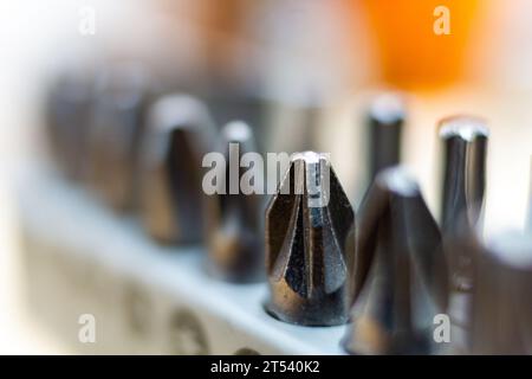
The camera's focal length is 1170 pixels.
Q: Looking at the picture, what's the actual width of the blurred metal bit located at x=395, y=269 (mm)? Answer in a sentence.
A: The blurred metal bit located at x=395, y=269 is approximately 6 mm in width.
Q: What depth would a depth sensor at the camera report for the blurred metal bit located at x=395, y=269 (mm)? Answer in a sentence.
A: The estimated depth of the blurred metal bit located at x=395, y=269 from the camera is 78 mm.
